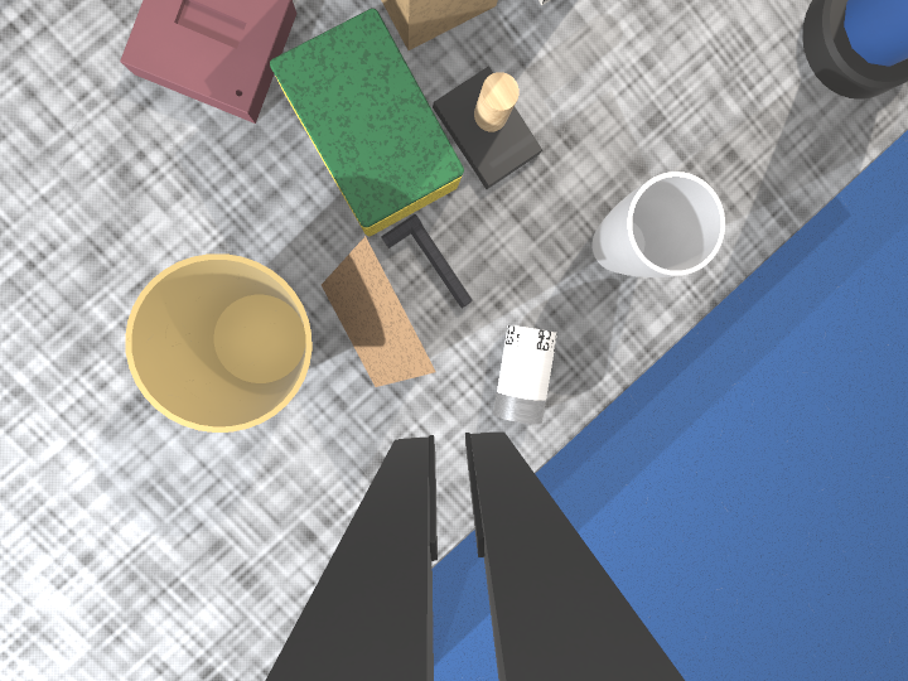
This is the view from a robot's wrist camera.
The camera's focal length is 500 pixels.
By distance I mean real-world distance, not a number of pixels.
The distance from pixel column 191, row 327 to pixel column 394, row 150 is 161 millimeters.
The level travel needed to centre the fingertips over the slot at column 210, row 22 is 245 millimeters.
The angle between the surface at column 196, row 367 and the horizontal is 79°.
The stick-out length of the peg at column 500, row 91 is 34 millimeters.
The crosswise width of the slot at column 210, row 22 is 17 millimeters.
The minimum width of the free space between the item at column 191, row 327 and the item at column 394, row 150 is 58 millimeters.
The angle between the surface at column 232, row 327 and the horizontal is 0°.
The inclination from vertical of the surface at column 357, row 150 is 90°.
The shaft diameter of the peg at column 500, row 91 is 22 millimeters.
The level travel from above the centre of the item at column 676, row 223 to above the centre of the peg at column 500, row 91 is 125 millimeters.
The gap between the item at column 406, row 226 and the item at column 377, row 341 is 11 millimeters.
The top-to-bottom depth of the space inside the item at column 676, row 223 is 71 millimeters.
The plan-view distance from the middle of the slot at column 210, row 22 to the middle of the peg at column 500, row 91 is 181 millimeters.
